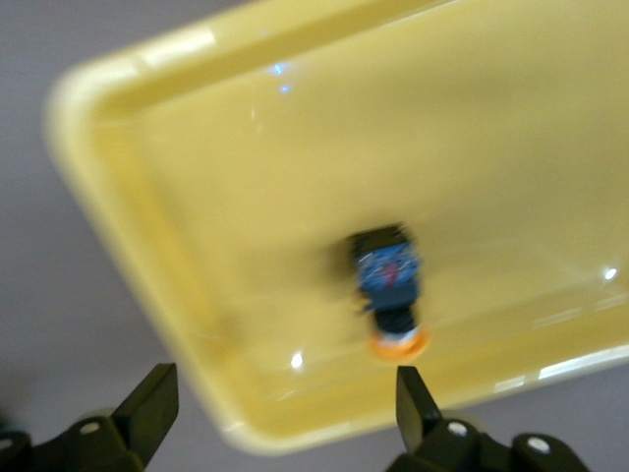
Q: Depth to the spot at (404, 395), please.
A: 13.5 cm.
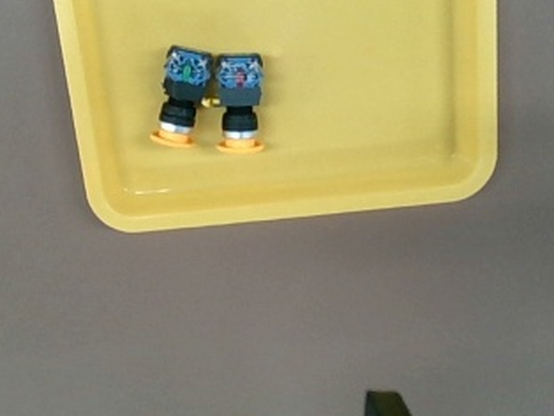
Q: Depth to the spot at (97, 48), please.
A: 53.8 cm.
